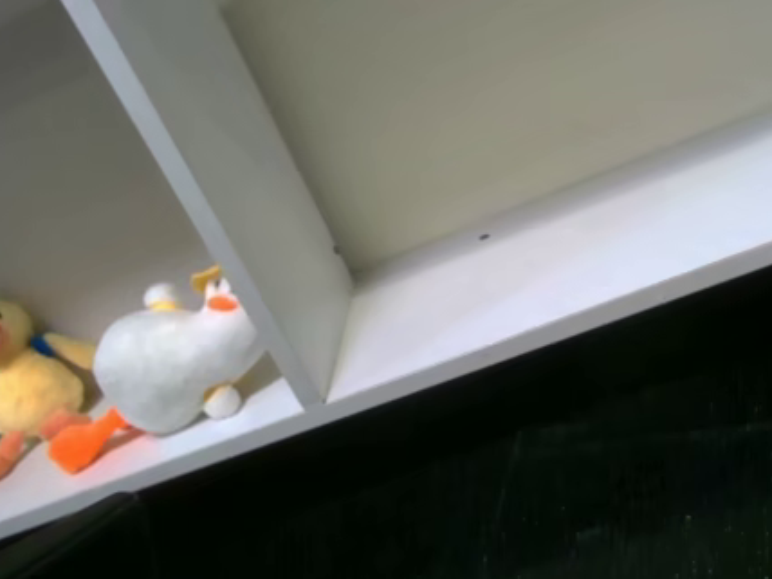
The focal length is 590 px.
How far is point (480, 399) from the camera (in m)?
0.42
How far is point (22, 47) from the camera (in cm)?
38.7
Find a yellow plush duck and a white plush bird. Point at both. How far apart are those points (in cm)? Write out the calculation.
Yellow plush duck: at (11, 386), depth ≈ 42.8 cm
White plush bird: at (174, 359), depth ≈ 33.9 cm
Difference in the image plane ≈ 16.0 cm
Depth difference = 42.8 − 33.9 = 8.9 cm
Distance = √(difference in the image plane² + depth difference²) = √(16.0² + 8.9²) = 18.3 cm
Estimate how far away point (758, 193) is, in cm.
34.4
